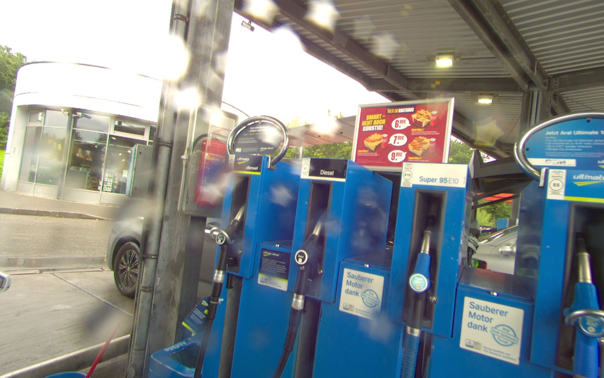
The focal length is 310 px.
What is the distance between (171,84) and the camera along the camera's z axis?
6.67 ft

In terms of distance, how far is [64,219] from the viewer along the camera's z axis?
9.03 m

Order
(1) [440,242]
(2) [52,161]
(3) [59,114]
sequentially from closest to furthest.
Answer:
(1) [440,242] → (3) [59,114] → (2) [52,161]

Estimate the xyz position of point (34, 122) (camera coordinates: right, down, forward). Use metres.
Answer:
(-12.27, -3.31, 14.18)

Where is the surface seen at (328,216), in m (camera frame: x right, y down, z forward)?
(0.15, 0.12, 1.92)

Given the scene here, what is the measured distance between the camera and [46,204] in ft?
34.3

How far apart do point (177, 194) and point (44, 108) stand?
51.7 feet

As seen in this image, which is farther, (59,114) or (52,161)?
(52,161)

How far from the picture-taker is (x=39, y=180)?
13.3 m

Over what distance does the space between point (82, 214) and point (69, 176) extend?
516cm

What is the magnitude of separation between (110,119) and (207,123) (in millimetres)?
13673

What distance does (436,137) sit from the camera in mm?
1226

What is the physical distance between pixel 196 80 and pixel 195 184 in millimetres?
665

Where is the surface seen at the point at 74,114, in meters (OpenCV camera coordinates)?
(-9.53, -3.32, 12.93)

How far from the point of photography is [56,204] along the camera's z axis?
35.3ft

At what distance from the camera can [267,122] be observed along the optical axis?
1.44m

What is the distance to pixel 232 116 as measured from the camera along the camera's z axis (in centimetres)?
194

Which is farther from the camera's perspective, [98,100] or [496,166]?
[98,100]

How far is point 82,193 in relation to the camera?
12942mm

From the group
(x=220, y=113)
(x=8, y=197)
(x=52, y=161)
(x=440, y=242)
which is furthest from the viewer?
(x=52, y=161)

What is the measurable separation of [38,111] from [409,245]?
56.9ft

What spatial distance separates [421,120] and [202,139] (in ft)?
4.11
